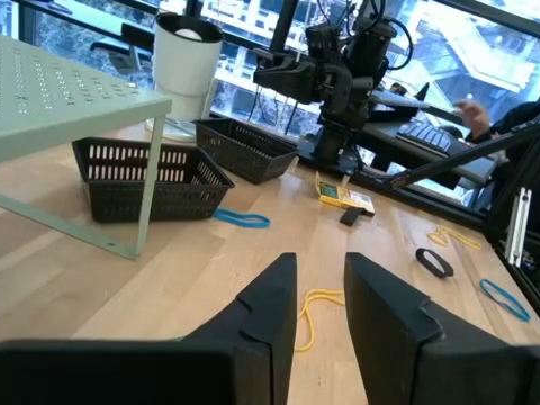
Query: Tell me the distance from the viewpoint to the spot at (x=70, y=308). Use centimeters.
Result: 27.7 centimetres or so.
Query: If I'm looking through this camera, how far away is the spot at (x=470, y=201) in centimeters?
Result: I'd estimate 84.5 centimetres.
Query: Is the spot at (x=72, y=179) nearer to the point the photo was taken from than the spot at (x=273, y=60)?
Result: yes
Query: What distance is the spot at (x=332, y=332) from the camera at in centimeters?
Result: It's roughly 33.7 centimetres from the lens.
